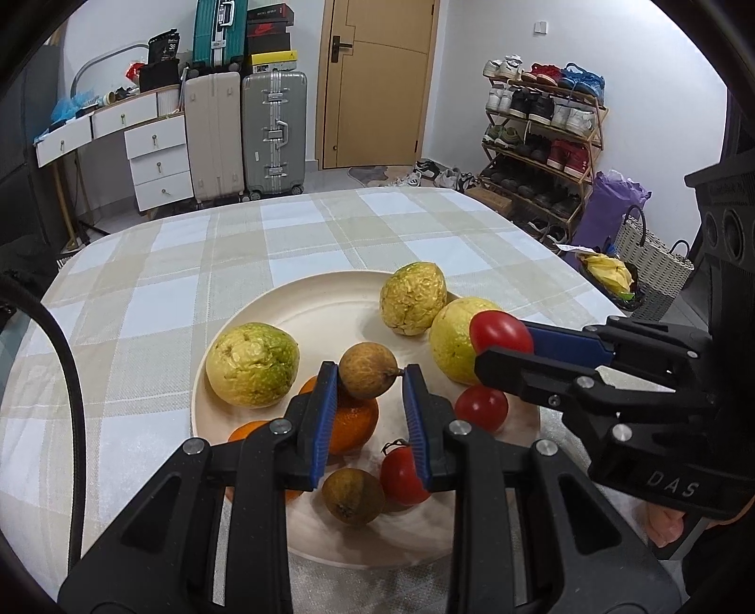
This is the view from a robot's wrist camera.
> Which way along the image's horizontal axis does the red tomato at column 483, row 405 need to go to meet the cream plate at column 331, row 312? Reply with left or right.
Left
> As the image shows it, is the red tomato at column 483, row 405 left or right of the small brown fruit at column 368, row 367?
Right
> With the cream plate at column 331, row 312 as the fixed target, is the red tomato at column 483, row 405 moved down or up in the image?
Up
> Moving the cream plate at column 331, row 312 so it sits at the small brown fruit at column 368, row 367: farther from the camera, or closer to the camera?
Closer
